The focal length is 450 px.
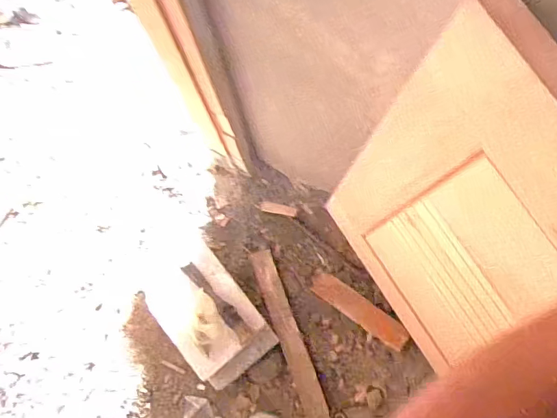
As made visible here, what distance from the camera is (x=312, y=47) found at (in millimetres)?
635

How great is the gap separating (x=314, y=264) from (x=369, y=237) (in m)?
0.268

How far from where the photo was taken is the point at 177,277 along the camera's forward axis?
1263mm

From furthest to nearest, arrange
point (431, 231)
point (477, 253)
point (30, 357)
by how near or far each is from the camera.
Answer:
point (30, 357)
point (431, 231)
point (477, 253)

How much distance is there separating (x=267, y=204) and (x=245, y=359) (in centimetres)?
41.4

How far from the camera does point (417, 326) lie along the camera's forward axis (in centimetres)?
100.7

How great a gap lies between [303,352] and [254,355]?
0.133 meters

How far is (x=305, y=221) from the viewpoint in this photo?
48.57 inches

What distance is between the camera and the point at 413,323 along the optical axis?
1.018 meters

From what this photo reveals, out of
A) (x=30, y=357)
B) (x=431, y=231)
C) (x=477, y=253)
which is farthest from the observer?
(x=30, y=357)

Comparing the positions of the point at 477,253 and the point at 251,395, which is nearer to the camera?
the point at 477,253

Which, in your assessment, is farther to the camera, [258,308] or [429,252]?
[258,308]

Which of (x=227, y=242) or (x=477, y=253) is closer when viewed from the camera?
(x=477, y=253)

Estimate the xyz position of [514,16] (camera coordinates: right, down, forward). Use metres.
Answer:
(0.195, -0.159, 0.370)

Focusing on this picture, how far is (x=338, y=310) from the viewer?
3.881 ft

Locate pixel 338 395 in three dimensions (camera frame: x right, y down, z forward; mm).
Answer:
(152, 475, 1145)

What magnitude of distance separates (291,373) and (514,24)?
3.258ft

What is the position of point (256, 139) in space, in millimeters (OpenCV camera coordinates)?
(-53, -170, 1096)

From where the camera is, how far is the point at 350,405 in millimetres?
1144

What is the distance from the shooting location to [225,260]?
1211 mm

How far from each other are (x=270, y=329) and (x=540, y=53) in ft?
3.017

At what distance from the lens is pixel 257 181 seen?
1225 mm

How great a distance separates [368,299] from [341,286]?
0.255ft
